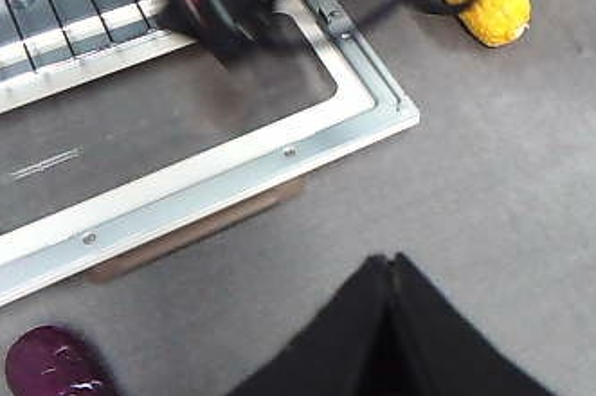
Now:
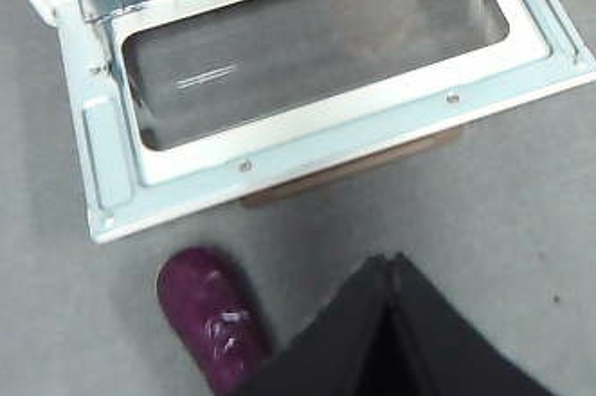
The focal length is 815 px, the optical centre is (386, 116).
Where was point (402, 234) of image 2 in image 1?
[255, 289]
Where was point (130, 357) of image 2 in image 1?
out of view
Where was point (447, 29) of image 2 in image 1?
[280, 95]
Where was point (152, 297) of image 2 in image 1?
[0, 384]
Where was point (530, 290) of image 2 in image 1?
hidden
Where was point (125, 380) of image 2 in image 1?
out of view
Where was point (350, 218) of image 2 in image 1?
[202, 281]
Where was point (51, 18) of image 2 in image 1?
out of view
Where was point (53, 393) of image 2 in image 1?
out of view
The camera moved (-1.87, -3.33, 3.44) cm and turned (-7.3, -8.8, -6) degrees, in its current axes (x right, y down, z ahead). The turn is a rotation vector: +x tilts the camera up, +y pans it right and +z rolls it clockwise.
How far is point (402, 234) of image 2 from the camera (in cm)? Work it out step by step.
Match in image 1: (255, 289)
Lens distortion: small
Without the rotation = (255, 289) rotated by (7.3, 8.8, 6) degrees = (371, 173)
Disparity in y = 173 - 234 = -61 px
Pixels from centre = 173 - 116 = 57 px
Depth = (focal length * move down - pixels from centre * move ahead) / disparity = (815 * (-3.33) - 57 * 3.44) / (-61) = (-2713.95 - 196.08) / (-61) = -2910.03 / (-61) = 47.7 cm
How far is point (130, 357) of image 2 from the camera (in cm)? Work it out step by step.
Match in image 1: out of view, so can't triangulate
Depth by eye ≈ 44.7 cm
